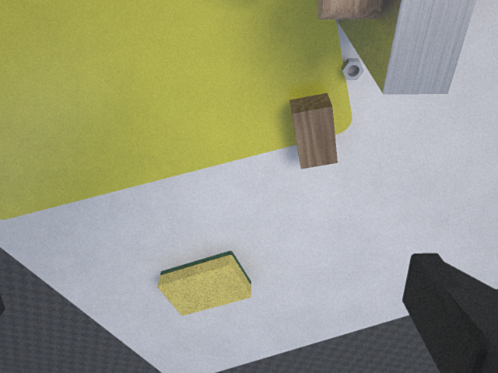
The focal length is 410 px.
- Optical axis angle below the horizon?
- Approximately 53 degrees
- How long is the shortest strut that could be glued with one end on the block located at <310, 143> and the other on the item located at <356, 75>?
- Approximately 2.1 centimetres
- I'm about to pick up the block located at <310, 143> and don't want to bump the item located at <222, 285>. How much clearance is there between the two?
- Approximately 15.7 centimetres
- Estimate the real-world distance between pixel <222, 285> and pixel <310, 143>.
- Approximately 22.0 centimetres
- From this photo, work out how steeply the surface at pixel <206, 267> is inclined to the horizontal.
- Approximately 89 degrees
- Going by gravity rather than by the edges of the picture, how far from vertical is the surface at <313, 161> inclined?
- Approximately 90 degrees
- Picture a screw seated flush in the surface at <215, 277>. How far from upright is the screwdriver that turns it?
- Approximately 0 degrees
